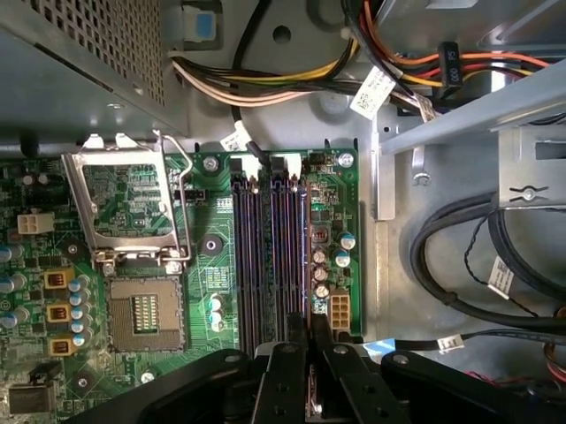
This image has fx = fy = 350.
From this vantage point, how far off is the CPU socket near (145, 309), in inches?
about 7.4 in
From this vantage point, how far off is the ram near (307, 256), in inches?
about 7.1 in
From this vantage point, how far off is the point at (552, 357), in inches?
about 7.5 in
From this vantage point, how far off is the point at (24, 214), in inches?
about 7.2 in
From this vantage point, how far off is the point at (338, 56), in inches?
about 7.6 in
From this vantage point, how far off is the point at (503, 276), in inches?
about 7.9 in
